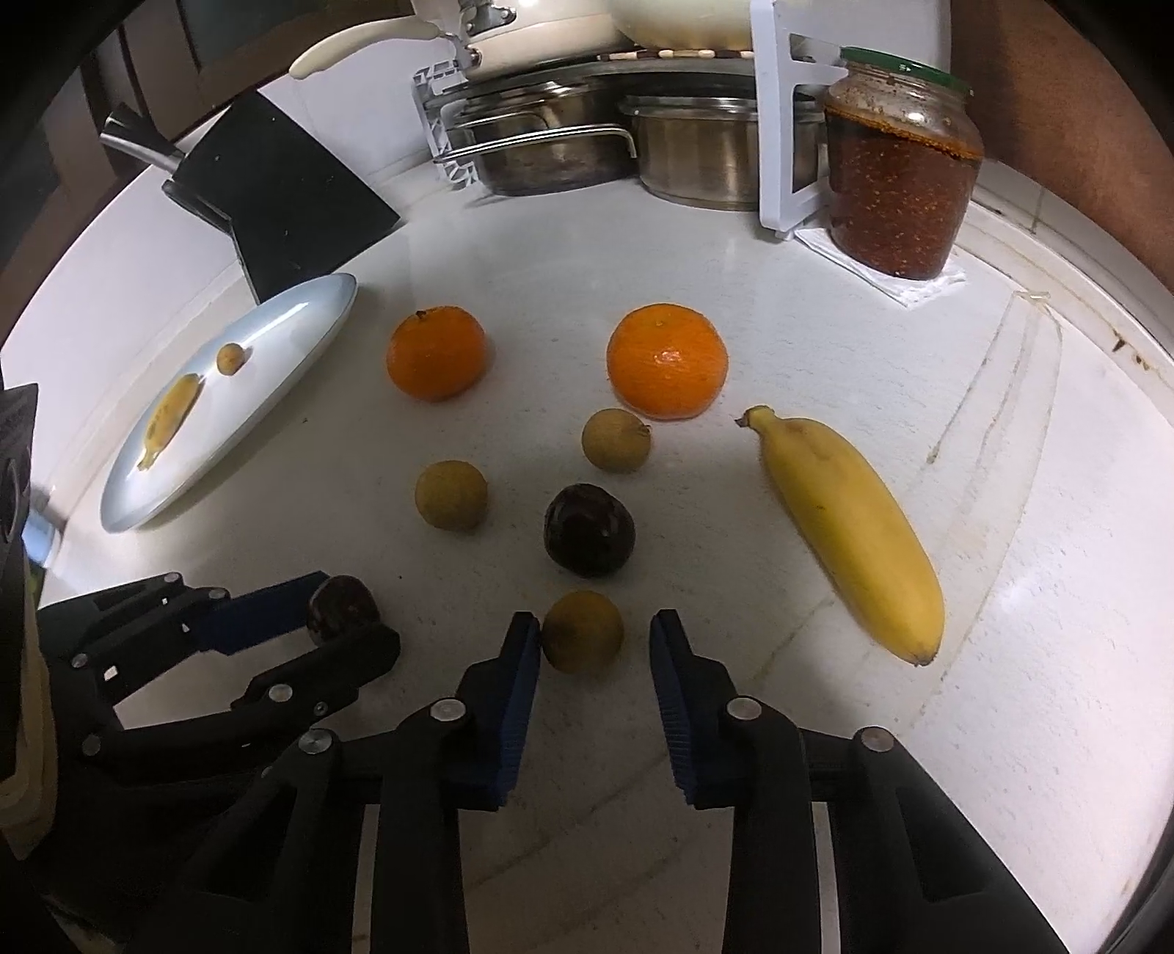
is the small round yellowish fruit at pixel (x=617, y=442) over 60 mm wide Answer: no
How wide must the gripper open to fit around the dark fruit at pixel (x=588, y=534)? Answer: 28 mm
How far into the scene is the small yellow-brown round fruit at pixel (x=450, y=488), counting from the camera? Answer: 146 mm
What's the distance to the banana at pixel (x=837, y=501) from the camera position? Answer: 117 mm
I need to know which of the small round yellowish fruit at pixel (x=617, y=442) and the dark fruit at pixel (x=588, y=534) is farther from the camera. Answer: the small round yellowish fruit
